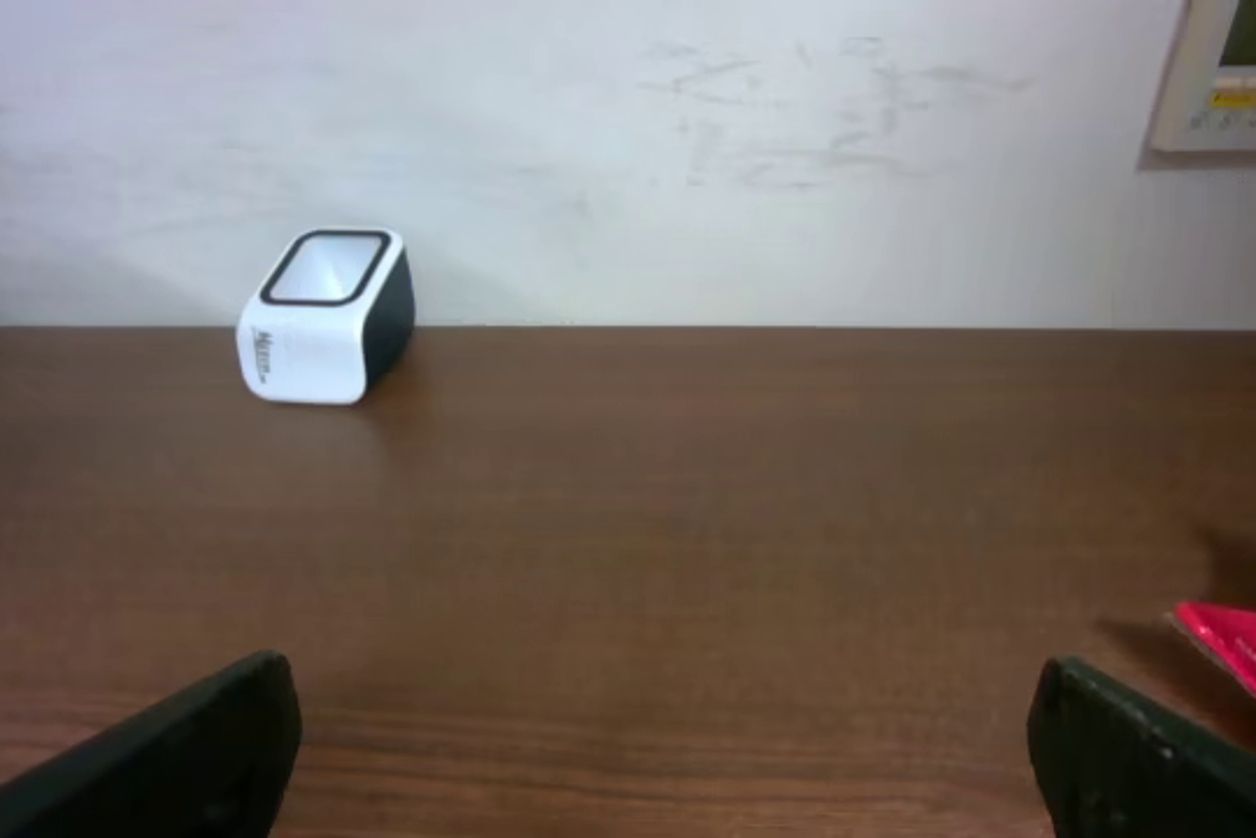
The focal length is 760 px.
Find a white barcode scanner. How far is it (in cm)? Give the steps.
Location: (329, 313)
Edge pixels: (240, 316), (412, 316)
Size in the image = 412 - 240 = 172 px
Real size ≈ 11.8 cm
Depth = focal length × real size / size in the image = 760 × 11.8 / 172 = 52.1 cm
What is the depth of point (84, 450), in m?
0.471
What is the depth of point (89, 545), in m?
0.388
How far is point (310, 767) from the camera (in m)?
0.274
